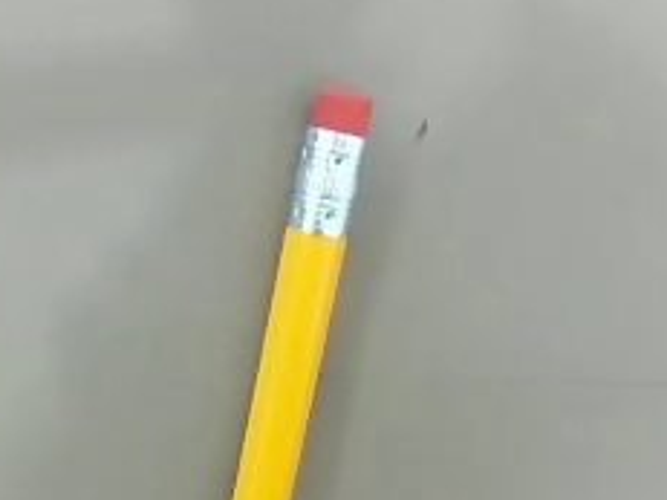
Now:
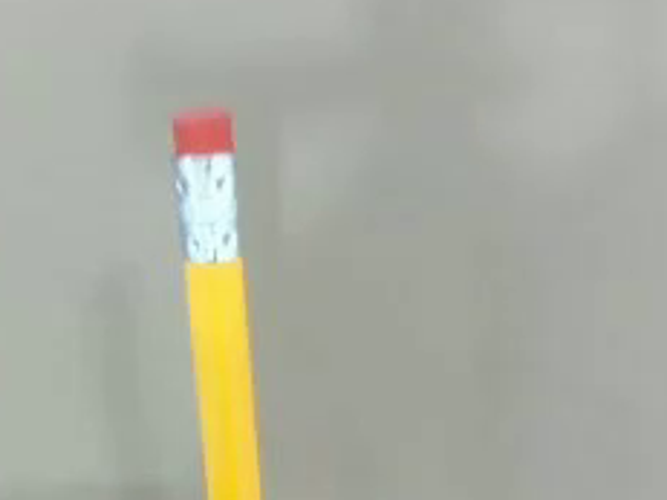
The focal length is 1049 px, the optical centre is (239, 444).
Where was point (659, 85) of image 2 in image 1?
out of view
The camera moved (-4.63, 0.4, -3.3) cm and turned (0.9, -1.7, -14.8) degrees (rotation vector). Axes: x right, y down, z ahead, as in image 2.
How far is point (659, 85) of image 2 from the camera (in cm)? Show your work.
Match in image 1: out of view, so can't triangulate
Depth by eye ≈ 14.8 cm
